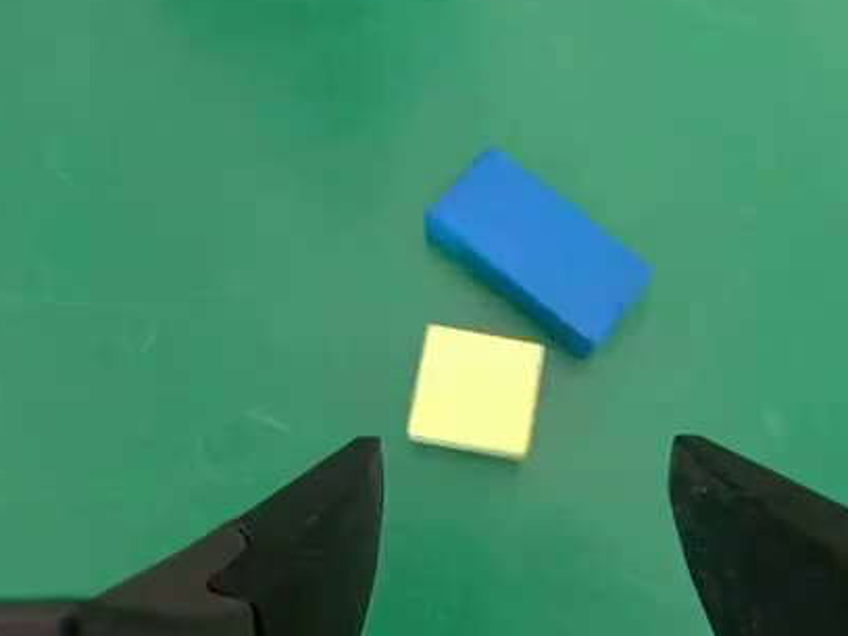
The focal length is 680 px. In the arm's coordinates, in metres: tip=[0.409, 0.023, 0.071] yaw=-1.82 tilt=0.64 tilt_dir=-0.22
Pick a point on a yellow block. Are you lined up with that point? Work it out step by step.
Yellow block: at (478, 393)
Where the gripper would land, going straight down: (504, 494)
Gap right in the image: about -0.006 m
Gap up in the image: about 0.024 m
Image right, in the arm's axes = (cos(yaw), sin(yaw)) = (cos(-1.82), sin(-1.82)) = (-0.247, -0.969)
Image up, in the arm's axes = (-sin(yaw), cos(yaw)) = (0.969, -0.247)
Move = gap right * image right + gap up * image up = -0.006 * (-0.247, -0.969) + 0.024 * (0.969, -0.247) = (0.025, 0.000) m
New position = tip + move = (0.409, 0.023) + (0.025, 0.000) = (0.434, 0.023) m
Length of the move = sqrt(0.025^2 + 0.000^2) = 0.025 m
Lined up (within 0.02 m)? 0.025 >= 0.02, so no
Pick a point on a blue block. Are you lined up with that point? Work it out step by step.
Blue block: at (534, 249)
Where the gripper would land, going straight down: (504, 494)
Gap right in the image: about 0.009 m
Gap up in the image: about 0.064 m
Image right, in the arm's axes = (cos(yaw), sin(yaw)) = (cos(-1.82), sin(-1.82)) = (-0.247, -0.969)
Image up, in the arm's axes = (-sin(yaw), cos(yaw)) = (0.969, -0.247)
Move = gap right * image right + gap up * image up = 0.009 * (-0.247, -0.969) + 0.064 * (0.969, -0.247) = (0.060, -0.025) m
New position = tip + move = (0.409, 0.023) + (0.060, -0.025) = (0.469, -0.002) m
Length of the move = sqrt(0.060^2 + (-0.025)^2) = 0.065 m
Lined up (within 0.02 m)? 0.065 >= 0.02, so no
